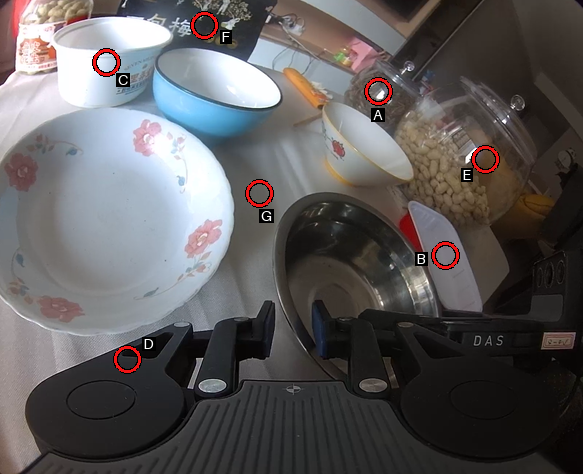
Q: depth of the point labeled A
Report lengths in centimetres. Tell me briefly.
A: Looks like 49.7cm.
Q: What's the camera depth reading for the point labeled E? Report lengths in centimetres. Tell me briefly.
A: 35.9cm or so.
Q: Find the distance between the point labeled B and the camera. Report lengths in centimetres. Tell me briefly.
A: Maybe 38.9cm.
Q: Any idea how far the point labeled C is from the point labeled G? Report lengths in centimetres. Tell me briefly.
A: My estimate is 21.0cm.
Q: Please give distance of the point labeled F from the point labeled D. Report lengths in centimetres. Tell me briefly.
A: Straight line: 45.0cm.
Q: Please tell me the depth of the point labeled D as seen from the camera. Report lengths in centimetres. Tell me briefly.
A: Approximately 6.3cm.
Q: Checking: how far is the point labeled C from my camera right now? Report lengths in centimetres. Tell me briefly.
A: Maybe 16.8cm.
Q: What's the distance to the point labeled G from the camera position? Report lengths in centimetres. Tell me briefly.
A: It's roughly 27.1cm from the lens.
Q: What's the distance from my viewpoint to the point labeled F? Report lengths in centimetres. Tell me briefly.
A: About 30.9cm.
